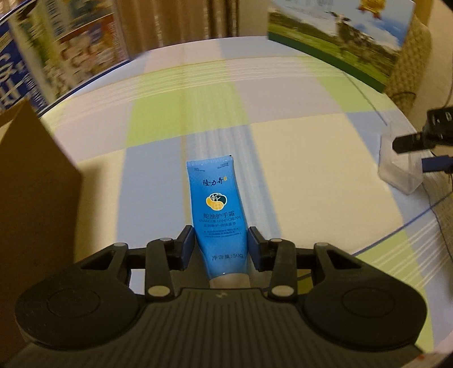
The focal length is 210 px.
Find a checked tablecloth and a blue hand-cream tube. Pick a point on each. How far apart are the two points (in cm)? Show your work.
Checked tablecloth: pixel (283, 99), depth ≈ 26.0 cm
Blue hand-cream tube: pixel (215, 203), depth ≈ 14.7 cm
Difference in the image plane ≈ 15.1 cm
Depth difference = 26.0 − 14.7 = 11.3 cm
Total distance = √(difference in the image plane² + depth difference²) = √(15.1² + 11.3²) = 18.9 cm
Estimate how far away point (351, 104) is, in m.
0.257
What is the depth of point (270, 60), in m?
0.321
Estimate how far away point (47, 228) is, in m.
0.132
